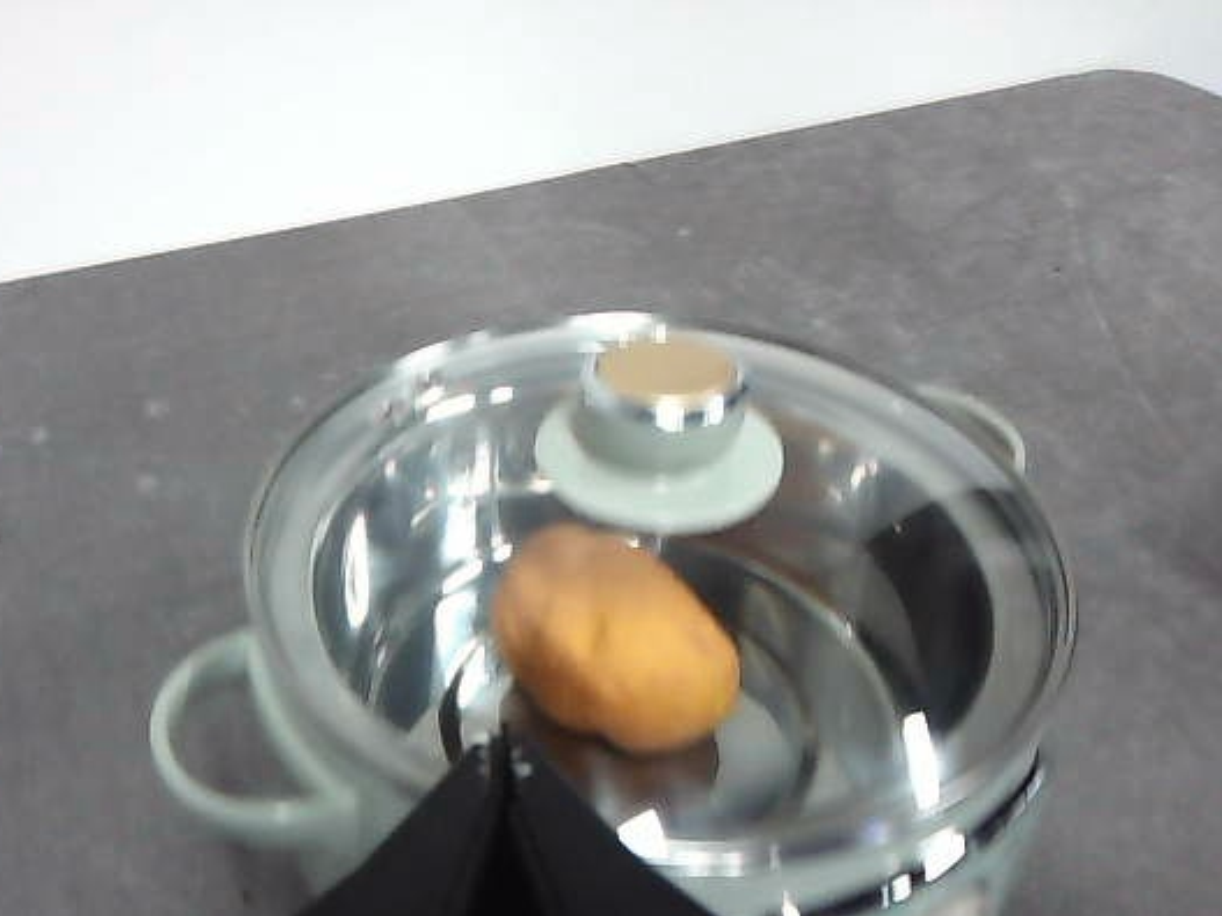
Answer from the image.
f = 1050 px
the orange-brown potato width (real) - 8.4 cm
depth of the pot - 39.5 cm
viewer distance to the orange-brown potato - 30.8 cm
